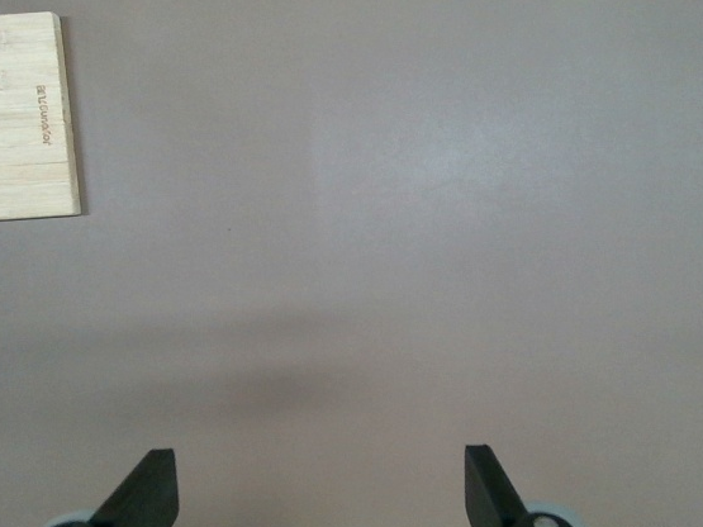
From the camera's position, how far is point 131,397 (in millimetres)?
628

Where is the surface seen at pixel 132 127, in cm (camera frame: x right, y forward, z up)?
(-26.9, 60.3, 16.7)

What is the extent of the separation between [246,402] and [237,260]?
0.182 m

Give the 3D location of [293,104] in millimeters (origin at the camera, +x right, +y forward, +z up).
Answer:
(-70, 595, 192)

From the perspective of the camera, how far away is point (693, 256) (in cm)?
59.1

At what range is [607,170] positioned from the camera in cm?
58.7

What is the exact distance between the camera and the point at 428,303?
1.990ft

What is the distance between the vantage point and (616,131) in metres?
0.584

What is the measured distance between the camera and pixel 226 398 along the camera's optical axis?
62.4 centimetres

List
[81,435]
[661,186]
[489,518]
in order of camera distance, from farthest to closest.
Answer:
[81,435] → [661,186] → [489,518]

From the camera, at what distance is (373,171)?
59.8 cm

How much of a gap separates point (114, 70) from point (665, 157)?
2.214 feet

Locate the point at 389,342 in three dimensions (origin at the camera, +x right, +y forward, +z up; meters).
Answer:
(0.048, 0.612, -0.099)

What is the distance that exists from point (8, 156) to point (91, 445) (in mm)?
377

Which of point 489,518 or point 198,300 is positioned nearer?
point 489,518

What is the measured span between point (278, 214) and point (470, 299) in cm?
25.9

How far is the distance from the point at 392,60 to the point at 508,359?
39.2 cm

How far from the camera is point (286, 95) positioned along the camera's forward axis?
1.951 ft

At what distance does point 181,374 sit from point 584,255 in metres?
0.525

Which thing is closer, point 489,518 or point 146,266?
point 489,518

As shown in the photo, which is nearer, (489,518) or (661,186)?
(489,518)

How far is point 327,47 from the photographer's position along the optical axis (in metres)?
0.589

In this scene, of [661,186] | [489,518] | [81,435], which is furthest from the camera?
[81,435]
